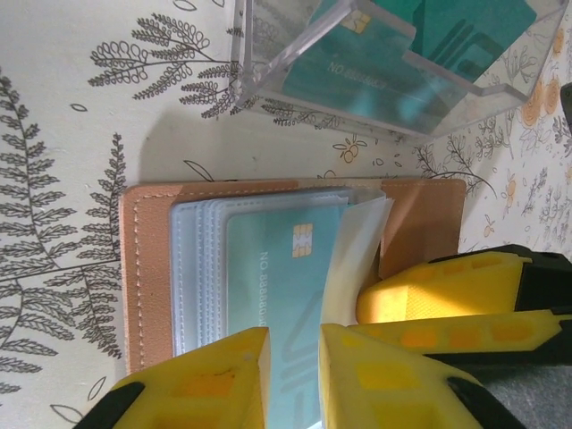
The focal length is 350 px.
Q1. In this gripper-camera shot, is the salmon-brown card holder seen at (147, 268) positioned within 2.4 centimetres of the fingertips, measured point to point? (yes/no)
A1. No

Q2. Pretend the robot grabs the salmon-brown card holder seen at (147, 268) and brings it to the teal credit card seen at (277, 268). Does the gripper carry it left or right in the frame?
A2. right

